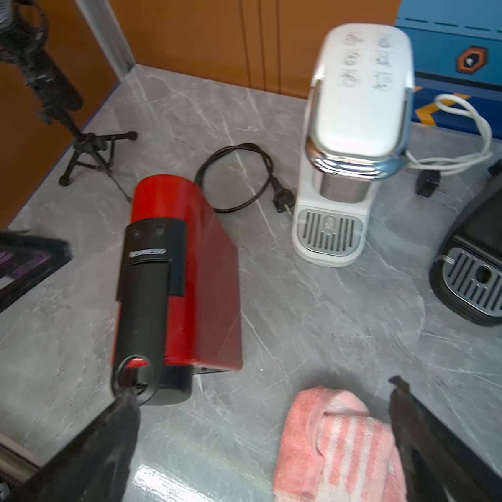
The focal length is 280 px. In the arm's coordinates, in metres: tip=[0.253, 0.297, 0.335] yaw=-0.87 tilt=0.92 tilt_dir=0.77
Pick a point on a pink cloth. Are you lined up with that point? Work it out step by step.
Pink cloth: pixel (339, 459)
Where the gripper would land if lowered straight down: (287, 396)
Gap right in the image ≈ 0.059 m
Gap up in the image ≈ -0.057 m
Image right, in the arm's axes = (cos(yaw), sin(yaw)) = (cos(-0.87), sin(-0.87)) = (0.645, -0.764)
Image up, in the arm's axes = (-sin(yaw), cos(yaw)) = (0.764, 0.645)
Move = gap right × image right + gap up × image up = 0.059 × (0.645, -0.764) + (-0.057) × (0.764, 0.645) = (-0.005, -0.082) m
Goal = tip + move = (0.253, 0.297) + (-0.005, -0.082) = (0.248, 0.215) m
Length of the move = √((-0.005)² + (-0.082)²) = 0.082 m
Lined up (within 0.02 m)? 0.082 ≥ 0.02, so no
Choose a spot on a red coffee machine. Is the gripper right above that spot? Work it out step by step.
Red coffee machine: pixel (178, 331)
Where the gripper would land if lowered straight down: (287, 396)
Gap right in the image ≈ -0.091 m
Gap up in the image ≈ 0.048 m
Image right, in the arm's axes = (cos(yaw), sin(yaw)) = (cos(-0.87), sin(-0.87)) = (0.645, -0.764)
Image up, in the arm's axes = (-sin(yaw), cos(yaw)) = (0.764, 0.645)
Move = gap right × image right + gap up × image up = -0.091 × (0.645, -0.764) + 0.048 × (0.764, 0.645) = (-0.022, 0.100) m
Goal = tip + move = (0.253, 0.297) + (-0.022, 0.100) = (0.231, 0.397) m
Length of the move = √((-0.022)² + 0.100²) = 0.102 m
Lined up (within 0.02 m)? 0.102 ≥ 0.02, so no
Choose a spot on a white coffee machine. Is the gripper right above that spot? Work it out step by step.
White coffee machine: pixel (356, 122)
Where the gripper would land if lowered straight down: (287, 396)
Gap right in the image ≈ 0.075 m
Gap up in the image ≈ 0.217 m
Image right, in the arm's axes = (cos(yaw), sin(yaw)) = (cos(-0.87), sin(-0.87)) = (0.645, -0.764)
Image up, in the arm's axes = (-sin(yaw), cos(yaw)) = (0.764, 0.645)
Move = gap right × image right + gap up × image up = 0.075 × (0.645, -0.764) + 0.217 × (0.764, 0.645) = (0.214, 0.083) m
Goal = tip + move = (0.253, 0.297) + (0.214, 0.083) = (0.467, 0.380) m
Length of the move = √(0.214² + 0.083²) = 0.230 m
Lined up (within 0.02 m)? 0.230 ≥ 0.02, so no
